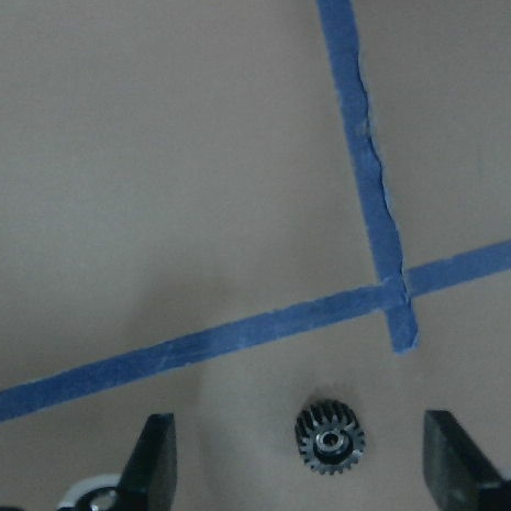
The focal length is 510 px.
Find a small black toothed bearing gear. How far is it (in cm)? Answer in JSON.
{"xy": [329, 433], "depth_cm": 16.7}
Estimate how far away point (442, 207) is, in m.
0.16
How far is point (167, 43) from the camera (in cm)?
14.4
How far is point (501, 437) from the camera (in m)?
0.18
